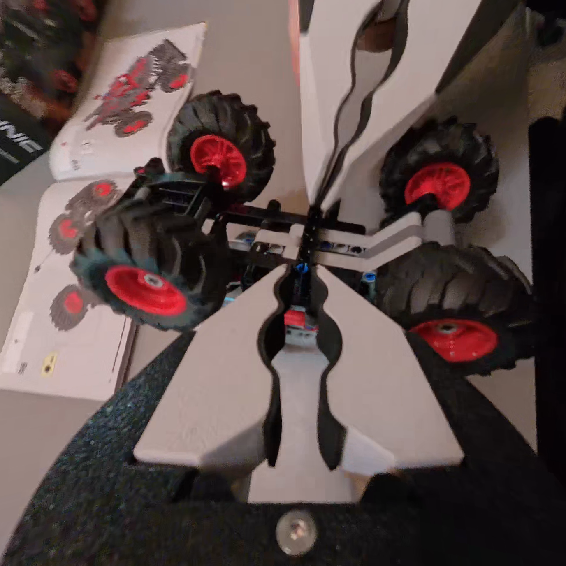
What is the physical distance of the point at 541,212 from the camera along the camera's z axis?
238 mm

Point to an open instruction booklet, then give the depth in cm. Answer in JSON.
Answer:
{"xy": [76, 336], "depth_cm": 27.4}

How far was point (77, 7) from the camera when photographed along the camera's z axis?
1.296ft

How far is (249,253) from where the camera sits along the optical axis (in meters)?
0.154

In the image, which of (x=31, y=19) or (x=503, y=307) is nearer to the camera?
(x=503, y=307)

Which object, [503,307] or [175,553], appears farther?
[503,307]

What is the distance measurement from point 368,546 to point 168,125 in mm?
346

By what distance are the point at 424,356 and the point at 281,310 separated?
45mm

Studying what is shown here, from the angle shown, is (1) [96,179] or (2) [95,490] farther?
(1) [96,179]

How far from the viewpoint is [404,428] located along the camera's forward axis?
0.067 meters

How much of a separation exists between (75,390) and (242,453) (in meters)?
0.248

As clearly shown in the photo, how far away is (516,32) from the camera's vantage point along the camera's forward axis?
262 mm

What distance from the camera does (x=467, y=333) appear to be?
0.401 ft

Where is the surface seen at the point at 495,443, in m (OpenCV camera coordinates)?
(0.043, 0.033, 0.063)

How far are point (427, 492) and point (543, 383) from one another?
21.2cm

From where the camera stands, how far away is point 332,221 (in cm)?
17.0

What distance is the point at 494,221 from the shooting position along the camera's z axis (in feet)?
0.710

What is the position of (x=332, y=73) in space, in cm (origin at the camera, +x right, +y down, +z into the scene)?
(2.0, -8.3, 13.7)

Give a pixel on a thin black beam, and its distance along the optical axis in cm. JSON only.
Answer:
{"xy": [306, 238], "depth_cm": 15.6}
